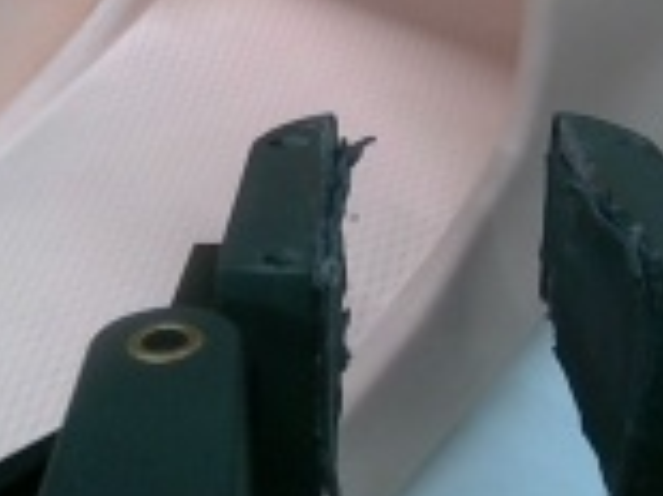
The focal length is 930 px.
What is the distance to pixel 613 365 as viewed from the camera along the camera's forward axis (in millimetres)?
82

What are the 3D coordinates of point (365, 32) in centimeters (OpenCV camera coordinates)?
(0.8, -4.7, 19.9)

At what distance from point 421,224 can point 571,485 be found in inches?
2.07

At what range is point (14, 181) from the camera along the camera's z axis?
0.19 meters

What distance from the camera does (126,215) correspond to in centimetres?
17.9

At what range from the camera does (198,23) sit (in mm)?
204

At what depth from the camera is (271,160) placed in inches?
3.72

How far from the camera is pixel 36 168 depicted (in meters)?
0.19

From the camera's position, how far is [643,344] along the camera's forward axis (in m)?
0.07

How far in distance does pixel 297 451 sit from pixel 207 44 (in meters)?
0.14

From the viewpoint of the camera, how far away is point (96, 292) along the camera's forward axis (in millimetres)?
172

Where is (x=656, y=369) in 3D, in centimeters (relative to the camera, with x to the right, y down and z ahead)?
(2.6, 1.0, 7.5)

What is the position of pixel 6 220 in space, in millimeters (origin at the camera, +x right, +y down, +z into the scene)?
(-63, -6, 182)

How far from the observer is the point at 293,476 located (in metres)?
0.08

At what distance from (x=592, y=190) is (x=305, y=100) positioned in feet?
0.37

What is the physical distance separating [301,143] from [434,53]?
4.09 inches
